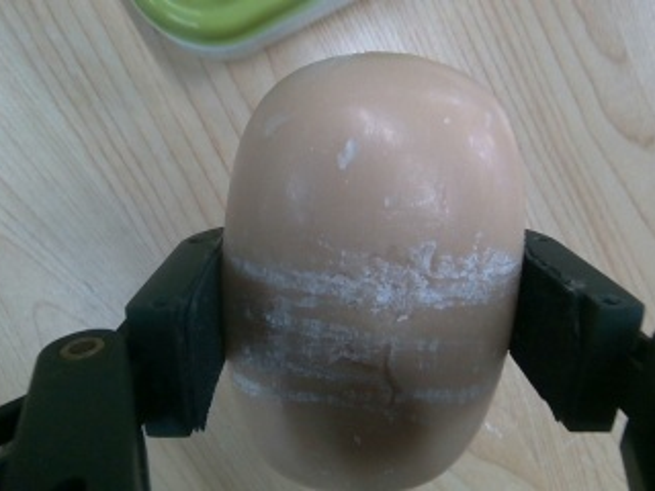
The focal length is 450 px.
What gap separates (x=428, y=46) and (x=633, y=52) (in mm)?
74

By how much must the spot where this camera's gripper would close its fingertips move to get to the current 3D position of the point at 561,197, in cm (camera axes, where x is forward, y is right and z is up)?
(4.8, 7.4, 2.6)

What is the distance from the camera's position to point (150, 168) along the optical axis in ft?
0.487

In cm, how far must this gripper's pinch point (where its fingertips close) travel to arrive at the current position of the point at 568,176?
9.5

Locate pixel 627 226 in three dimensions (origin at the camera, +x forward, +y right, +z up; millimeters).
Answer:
(164, 114, 7)

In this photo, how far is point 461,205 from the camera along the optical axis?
0.197 ft

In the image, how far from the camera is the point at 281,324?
0.223 feet

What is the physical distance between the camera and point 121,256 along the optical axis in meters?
0.156

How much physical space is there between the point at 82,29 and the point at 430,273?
5.42 inches

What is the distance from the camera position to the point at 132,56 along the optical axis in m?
0.141

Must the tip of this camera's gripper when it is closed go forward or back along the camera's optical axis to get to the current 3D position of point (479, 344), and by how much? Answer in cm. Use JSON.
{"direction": "back", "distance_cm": 4.5}

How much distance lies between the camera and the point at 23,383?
0.163 m

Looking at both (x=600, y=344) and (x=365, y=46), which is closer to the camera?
(x=600, y=344)

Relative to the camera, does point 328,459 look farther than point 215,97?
No

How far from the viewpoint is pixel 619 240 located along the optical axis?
0.542 feet

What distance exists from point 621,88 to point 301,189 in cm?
14.9

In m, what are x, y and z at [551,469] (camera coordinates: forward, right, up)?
(0.187, 0.096, -0.096)

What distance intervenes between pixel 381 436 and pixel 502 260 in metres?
0.033

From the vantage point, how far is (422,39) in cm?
14.7

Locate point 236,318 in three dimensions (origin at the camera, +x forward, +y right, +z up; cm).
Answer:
(7.5, -1.5, -1.2)

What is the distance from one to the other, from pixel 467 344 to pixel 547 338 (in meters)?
0.021

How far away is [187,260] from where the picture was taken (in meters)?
0.076

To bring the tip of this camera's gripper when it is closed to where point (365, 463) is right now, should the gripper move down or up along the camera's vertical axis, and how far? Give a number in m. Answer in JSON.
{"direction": "down", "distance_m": 0.027}

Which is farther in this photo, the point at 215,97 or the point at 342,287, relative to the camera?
the point at 215,97

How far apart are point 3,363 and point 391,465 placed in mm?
156
